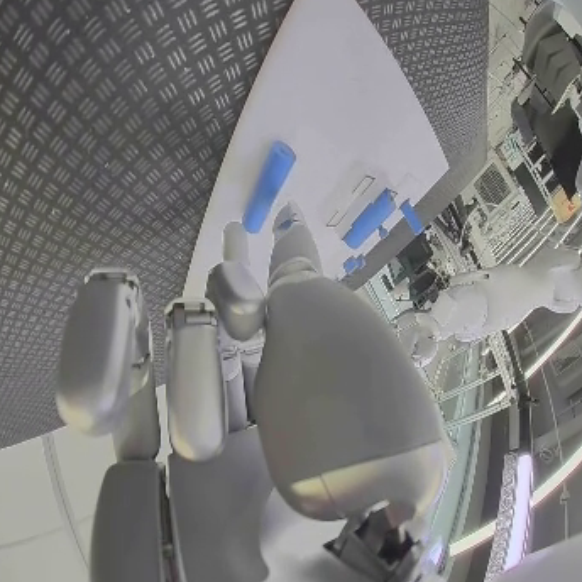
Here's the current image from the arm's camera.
1. How far is pixel (332,109) from me, looking through this camera (millimeters)? Format: JSON
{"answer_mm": 115}
2. How far is pixel (439,115) from me, looking through this camera (millimeters)? Format: JSON
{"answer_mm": 177}
3. How far is pixel (256,141) from me, looking through this camera (millimeters)? Format: JSON
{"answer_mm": 108}
4. How far is pixel (258,65) from me, looking through this camera (millimeters)? Format: JSON
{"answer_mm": 79}
5. How far is pixel (197,193) from me, looking through this camera (millimeters)? Format: JSON
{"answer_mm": 118}
6. How far is pixel (354,190) from me, looking through this camera (millimeters)? Format: JSON
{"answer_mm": 185}
7. Looking at this photo, what's the depth of pixel (137,249) (millimeters)? Format: JSON
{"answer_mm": 121}
8. I'd like to know the distance between pixel (258,65) and pixel (197,193). Measure in millimeters. Format: JSON
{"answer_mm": 65}
